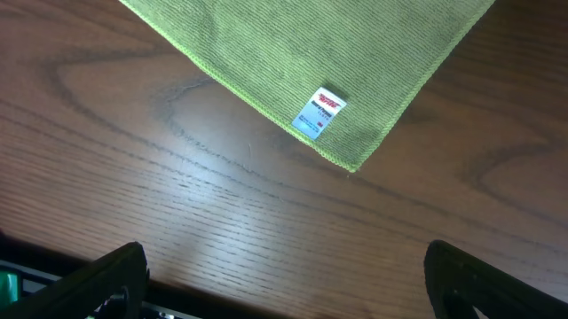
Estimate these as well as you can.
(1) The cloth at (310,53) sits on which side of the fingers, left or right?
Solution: Pretty sure it's right.
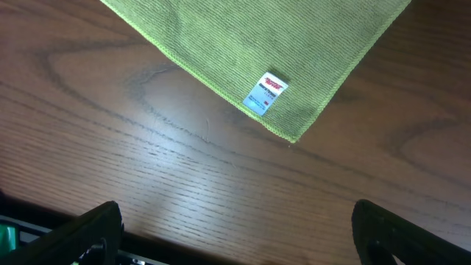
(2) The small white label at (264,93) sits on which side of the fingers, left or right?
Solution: Pretty sure it's right.
